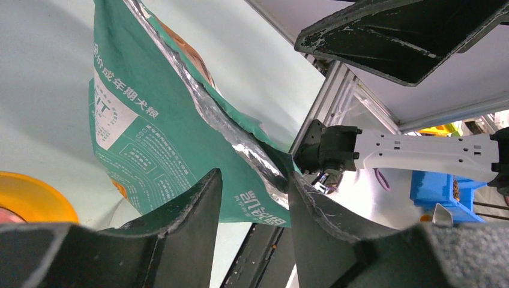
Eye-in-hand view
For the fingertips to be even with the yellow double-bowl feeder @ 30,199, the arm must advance 7.9 cm.
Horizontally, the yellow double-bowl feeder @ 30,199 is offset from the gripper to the left.
